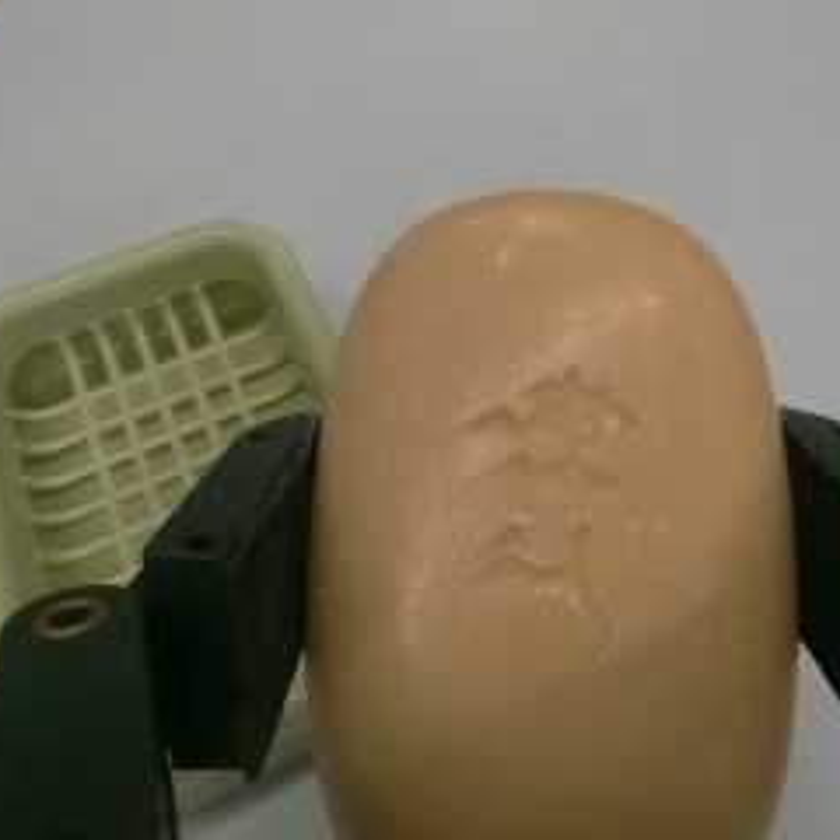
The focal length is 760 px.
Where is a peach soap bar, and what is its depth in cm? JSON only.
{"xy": [551, 600], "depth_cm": 6.8}
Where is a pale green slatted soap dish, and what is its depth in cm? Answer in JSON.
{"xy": [117, 365], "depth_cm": 18.7}
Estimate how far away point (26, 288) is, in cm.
17.8
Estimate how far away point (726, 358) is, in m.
0.079
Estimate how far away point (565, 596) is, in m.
0.068
